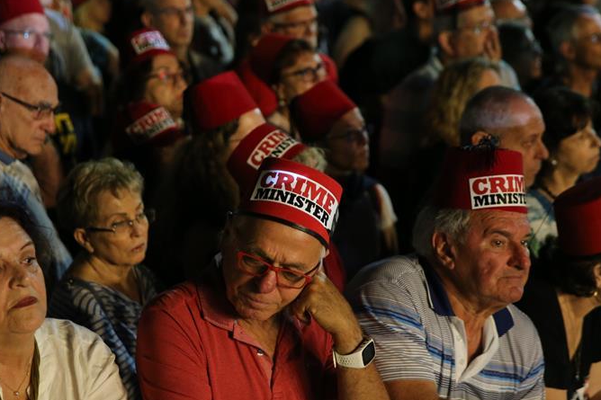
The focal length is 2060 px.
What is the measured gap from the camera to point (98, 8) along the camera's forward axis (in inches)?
642

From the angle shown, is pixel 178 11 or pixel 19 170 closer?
pixel 19 170

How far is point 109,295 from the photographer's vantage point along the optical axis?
7102 millimetres

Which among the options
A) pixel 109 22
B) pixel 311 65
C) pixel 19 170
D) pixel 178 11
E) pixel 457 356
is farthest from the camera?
pixel 109 22

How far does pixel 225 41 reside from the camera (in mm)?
15979

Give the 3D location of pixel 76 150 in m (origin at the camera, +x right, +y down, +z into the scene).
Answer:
(-1.25, -0.28, 11.50)

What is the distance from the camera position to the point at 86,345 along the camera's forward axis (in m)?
5.77

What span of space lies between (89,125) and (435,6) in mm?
2981

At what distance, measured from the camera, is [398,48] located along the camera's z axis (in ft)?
48.8

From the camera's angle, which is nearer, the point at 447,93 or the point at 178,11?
the point at 447,93

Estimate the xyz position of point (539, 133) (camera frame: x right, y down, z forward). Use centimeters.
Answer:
(107, -30, 920)

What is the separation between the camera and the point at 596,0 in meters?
18.8

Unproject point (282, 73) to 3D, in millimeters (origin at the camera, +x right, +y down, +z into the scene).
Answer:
(-96, -659, 10695)

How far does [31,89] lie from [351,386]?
10.7 ft

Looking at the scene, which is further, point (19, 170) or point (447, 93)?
point (447, 93)

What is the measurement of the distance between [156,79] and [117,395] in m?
5.58

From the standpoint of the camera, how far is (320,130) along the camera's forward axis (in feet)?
32.9

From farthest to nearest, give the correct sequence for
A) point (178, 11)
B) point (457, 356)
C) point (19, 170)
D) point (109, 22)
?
point (109, 22) → point (178, 11) → point (19, 170) → point (457, 356)

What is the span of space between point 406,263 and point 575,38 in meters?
7.56

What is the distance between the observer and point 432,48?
1374 centimetres

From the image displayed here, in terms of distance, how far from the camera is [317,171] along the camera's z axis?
6.02 metres

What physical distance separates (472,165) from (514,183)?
151 millimetres

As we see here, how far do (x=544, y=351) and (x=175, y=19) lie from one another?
262 inches
